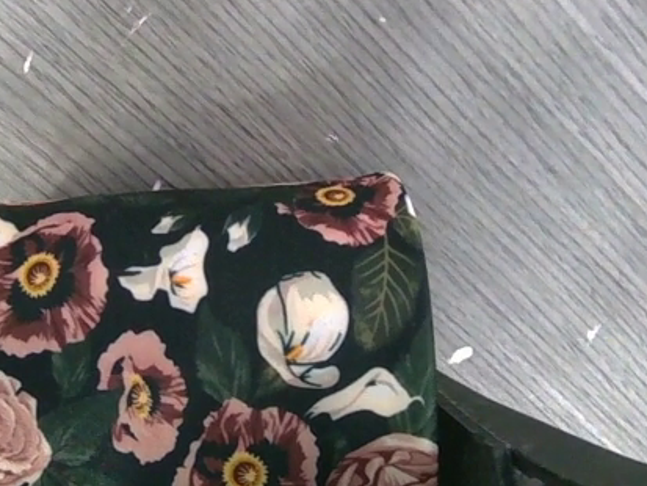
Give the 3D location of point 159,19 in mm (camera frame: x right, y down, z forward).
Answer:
(-31, -42, 125)

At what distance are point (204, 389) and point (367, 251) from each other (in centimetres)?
3.1

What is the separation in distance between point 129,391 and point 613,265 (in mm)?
114

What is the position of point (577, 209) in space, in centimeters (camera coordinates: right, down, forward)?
(5.2, -0.7, 15.5)

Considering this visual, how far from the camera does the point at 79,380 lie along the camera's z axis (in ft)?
0.303

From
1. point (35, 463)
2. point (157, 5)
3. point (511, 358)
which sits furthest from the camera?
point (511, 358)

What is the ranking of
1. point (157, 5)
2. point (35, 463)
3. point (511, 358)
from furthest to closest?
point (511, 358)
point (157, 5)
point (35, 463)

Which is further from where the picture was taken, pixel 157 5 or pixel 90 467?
pixel 157 5

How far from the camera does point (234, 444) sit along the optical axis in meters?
0.096

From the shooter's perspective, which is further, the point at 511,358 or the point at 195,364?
the point at 511,358

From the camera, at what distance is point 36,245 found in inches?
3.87

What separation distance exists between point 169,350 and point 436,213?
0.075 m

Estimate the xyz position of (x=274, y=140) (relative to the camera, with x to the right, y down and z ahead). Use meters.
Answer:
(-0.010, -0.020, 0.138)

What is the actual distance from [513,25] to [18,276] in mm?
101

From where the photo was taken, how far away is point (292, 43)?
0.131m

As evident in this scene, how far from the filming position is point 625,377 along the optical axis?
0.175 m

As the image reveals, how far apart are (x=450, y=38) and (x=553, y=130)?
1.15 inches

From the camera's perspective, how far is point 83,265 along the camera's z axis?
0.317 ft

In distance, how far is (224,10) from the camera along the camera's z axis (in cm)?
12.7

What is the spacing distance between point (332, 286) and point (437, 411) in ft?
0.087

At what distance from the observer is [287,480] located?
9.8 centimetres

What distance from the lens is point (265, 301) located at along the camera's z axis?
3.84 inches

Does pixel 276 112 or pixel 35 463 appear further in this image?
pixel 276 112
